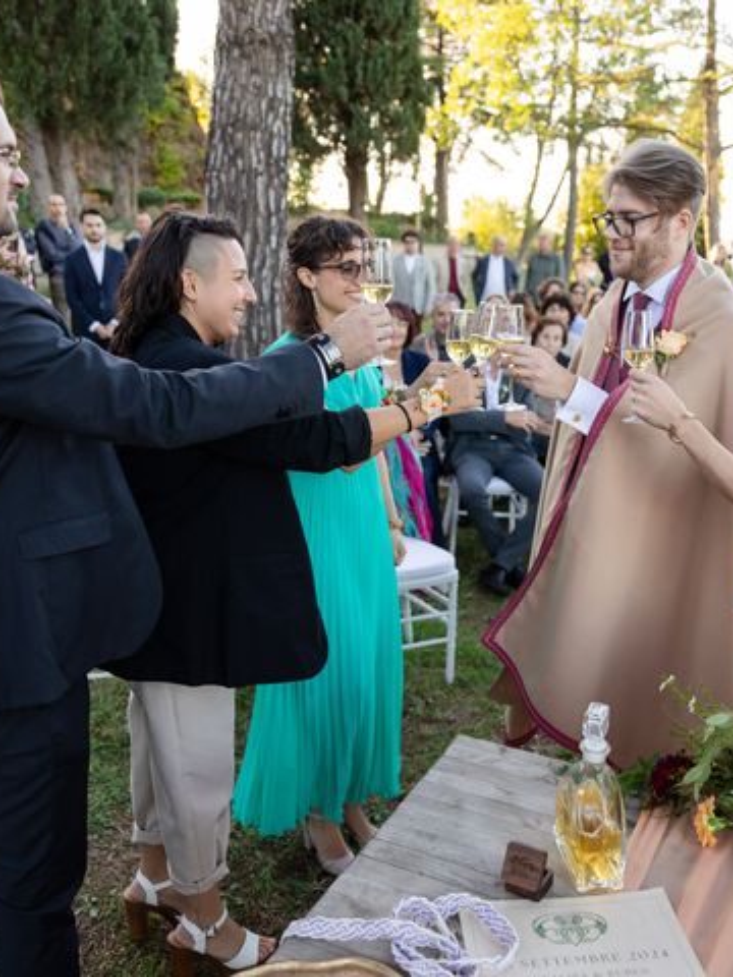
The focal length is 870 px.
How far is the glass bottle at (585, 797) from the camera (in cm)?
166.9
